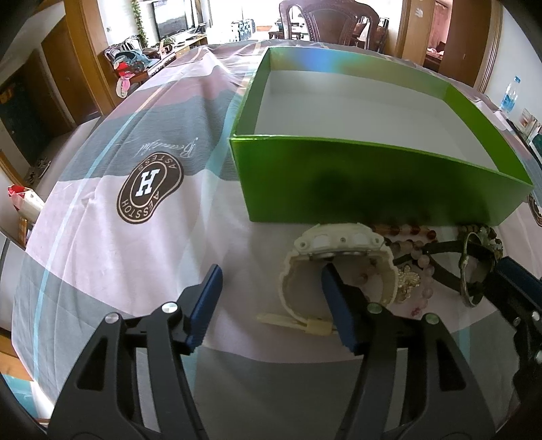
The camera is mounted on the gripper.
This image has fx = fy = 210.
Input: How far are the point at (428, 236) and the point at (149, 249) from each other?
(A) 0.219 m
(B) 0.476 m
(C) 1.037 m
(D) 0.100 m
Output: A
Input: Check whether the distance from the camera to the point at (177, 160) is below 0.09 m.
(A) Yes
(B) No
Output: B
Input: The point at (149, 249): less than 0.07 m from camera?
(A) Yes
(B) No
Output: B
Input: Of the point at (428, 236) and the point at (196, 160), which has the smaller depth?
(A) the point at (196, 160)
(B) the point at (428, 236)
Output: B
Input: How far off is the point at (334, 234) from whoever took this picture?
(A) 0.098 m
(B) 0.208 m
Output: A
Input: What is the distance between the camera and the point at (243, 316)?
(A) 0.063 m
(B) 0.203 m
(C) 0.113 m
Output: C
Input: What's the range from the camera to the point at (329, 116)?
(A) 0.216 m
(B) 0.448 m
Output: A
